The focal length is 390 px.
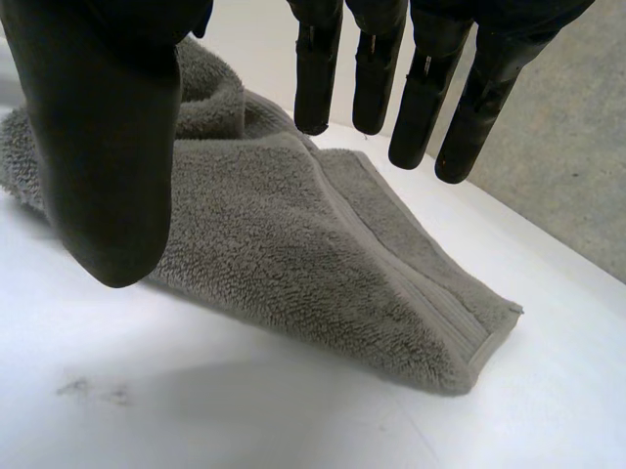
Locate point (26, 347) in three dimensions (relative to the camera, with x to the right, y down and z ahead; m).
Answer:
(-0.111, 0.046, 0.150)

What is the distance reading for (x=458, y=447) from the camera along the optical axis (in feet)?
0.611

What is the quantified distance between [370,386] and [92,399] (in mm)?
127

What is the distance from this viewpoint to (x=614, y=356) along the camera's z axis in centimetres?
33.1

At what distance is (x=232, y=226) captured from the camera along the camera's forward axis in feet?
0.739

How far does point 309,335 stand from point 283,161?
12.8cm

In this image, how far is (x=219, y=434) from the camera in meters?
0.148

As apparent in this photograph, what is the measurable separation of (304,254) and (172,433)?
0.385ft

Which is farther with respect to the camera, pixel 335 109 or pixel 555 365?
pixel 335 109

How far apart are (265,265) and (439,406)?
120 mm

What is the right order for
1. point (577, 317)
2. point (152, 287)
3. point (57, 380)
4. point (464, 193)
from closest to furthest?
point (57, 380) → point (152, 287) → point (577, 317) → point (464, 193)

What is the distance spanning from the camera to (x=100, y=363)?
0.507 feet

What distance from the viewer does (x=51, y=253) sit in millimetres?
194

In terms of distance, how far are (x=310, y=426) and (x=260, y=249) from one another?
96mm

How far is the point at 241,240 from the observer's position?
22.0 cm

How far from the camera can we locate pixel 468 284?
301mm

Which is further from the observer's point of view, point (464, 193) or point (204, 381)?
point (464, 193)

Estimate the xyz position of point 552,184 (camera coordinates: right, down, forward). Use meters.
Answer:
(0.404, -0.079, 0.637)

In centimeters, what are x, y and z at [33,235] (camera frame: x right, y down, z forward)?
(-14.4, 0.2, 19.9)

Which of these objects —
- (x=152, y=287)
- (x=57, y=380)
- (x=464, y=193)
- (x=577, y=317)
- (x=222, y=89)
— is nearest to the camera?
(x=57, y=380)

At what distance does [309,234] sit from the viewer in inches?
9.41

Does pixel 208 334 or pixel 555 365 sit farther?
pixel 555 365

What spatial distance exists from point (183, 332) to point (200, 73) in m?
0.179
